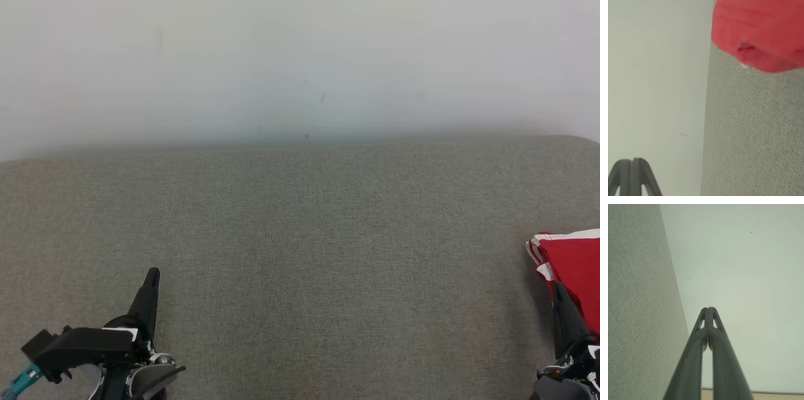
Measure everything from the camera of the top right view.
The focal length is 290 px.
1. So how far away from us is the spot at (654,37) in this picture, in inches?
Approximately 22.2 in.
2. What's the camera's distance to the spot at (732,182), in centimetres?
About 37.0 cm from the camera.
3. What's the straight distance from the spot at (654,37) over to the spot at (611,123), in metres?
0.187 m
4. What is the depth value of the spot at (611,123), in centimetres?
That's 56.9 cm.
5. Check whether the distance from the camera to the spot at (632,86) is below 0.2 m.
nope
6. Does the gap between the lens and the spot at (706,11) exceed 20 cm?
yep
